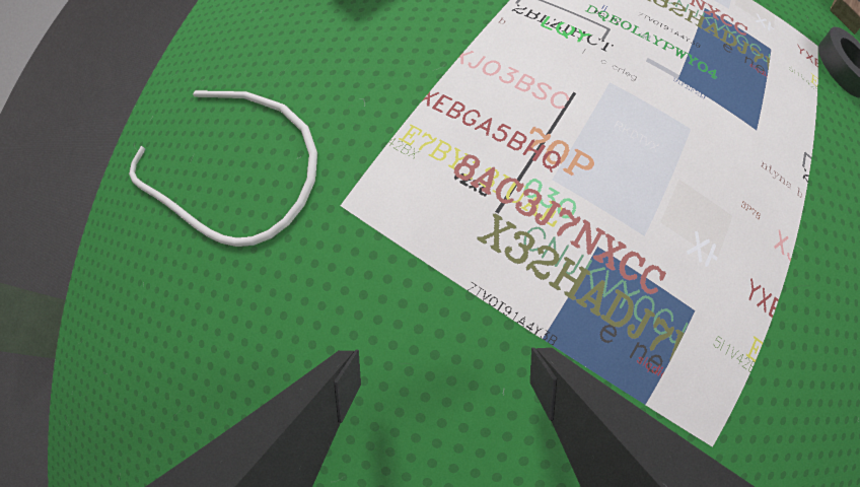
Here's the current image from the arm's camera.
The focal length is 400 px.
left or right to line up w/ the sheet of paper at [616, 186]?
Right
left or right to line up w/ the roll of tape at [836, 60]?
Right
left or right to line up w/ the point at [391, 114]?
Left
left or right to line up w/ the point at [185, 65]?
Left
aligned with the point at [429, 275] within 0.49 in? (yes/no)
No
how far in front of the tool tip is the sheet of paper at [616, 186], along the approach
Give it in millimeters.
~37 mm
